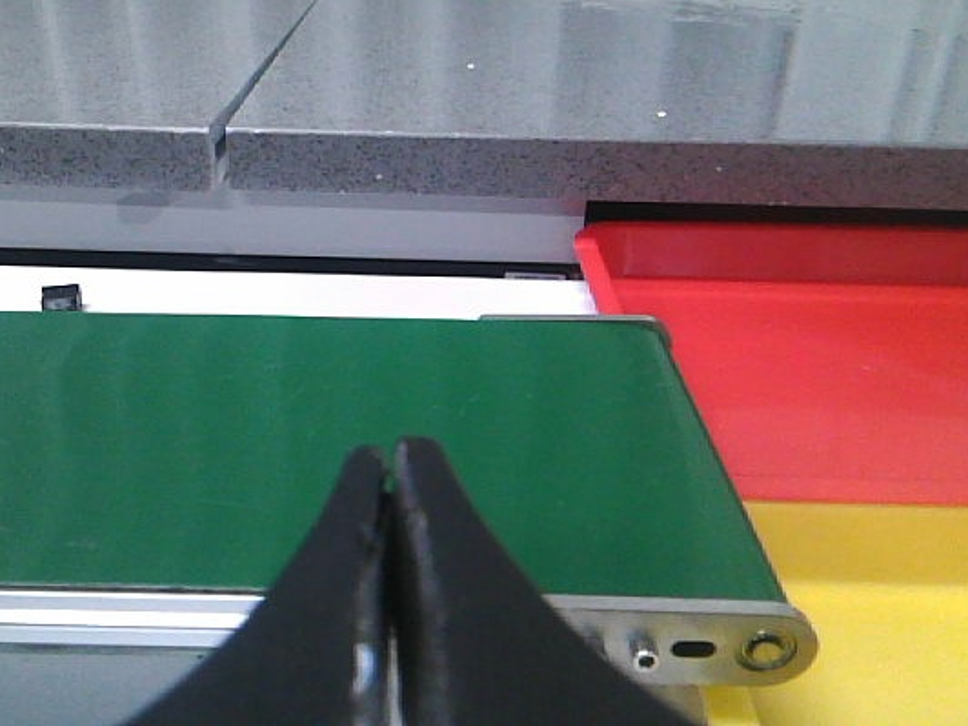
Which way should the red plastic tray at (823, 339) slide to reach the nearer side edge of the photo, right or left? right
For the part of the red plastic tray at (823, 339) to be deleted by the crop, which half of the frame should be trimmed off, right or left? right
